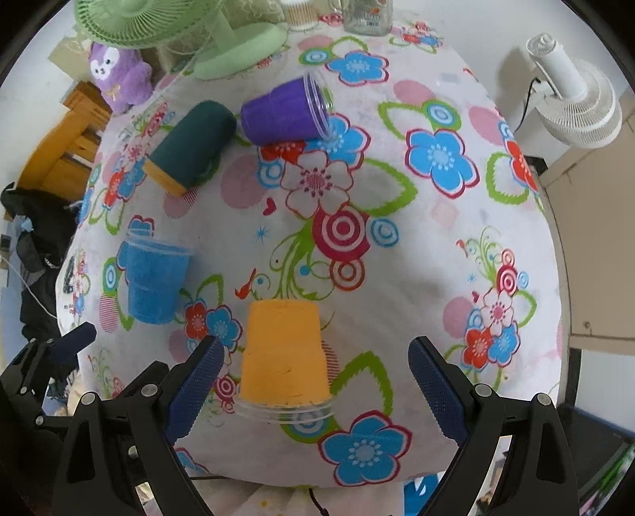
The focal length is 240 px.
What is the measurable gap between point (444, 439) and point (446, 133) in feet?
1.04

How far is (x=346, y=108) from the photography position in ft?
0.76

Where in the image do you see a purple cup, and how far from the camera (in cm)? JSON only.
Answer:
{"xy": [283, 113], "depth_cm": 18.1}

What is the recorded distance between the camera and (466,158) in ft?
0.67

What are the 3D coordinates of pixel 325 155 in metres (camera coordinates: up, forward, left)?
(0.116, 0.227, -0.010)

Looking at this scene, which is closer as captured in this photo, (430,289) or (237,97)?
(430,289)

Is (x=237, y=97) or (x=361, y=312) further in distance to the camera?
(x=237, y=97)

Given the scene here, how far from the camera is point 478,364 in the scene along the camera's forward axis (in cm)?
17.7

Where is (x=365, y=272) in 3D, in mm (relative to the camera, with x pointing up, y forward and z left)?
(-1, 206, -42)

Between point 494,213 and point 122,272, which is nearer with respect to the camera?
point 494,213

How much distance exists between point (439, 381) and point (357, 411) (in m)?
0.14

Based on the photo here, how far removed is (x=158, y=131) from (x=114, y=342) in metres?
0.33

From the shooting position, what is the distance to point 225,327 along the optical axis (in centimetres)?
22.1

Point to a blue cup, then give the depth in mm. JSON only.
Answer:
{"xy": [153, 279], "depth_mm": 182}

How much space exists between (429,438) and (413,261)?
0.565 ft

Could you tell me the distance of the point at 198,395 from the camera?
84 millimetres

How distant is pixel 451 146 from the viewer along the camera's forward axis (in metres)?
0.21

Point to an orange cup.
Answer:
(283,357)

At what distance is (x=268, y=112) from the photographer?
0.606 ft

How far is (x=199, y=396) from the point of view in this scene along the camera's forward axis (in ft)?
0.28
